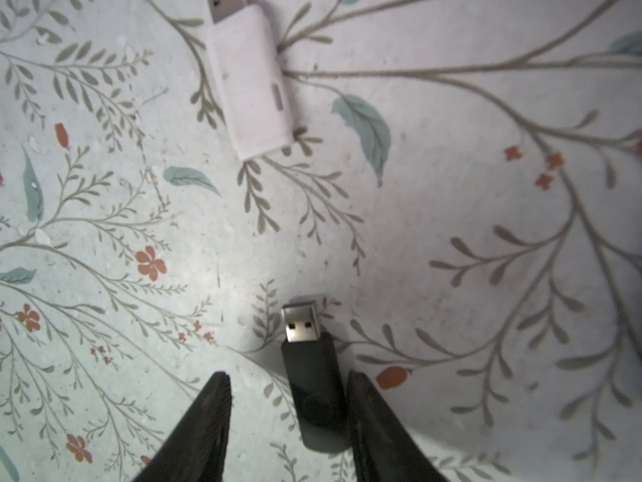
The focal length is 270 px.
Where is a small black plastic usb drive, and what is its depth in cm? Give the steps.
Pixel: (309, 347)
Opposite edges: (297, 304), (331, 452)
Size in the image = sqrt((331 - 297)**2 + (452 - 304)**2) = 152 px
Real size ~ 5.5 cm
Depth = focal length * real size / size in the image = 270 * 5.5 / 152 = 9.8 cm
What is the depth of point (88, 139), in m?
0.111
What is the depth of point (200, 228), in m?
0.104
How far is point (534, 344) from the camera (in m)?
0.081
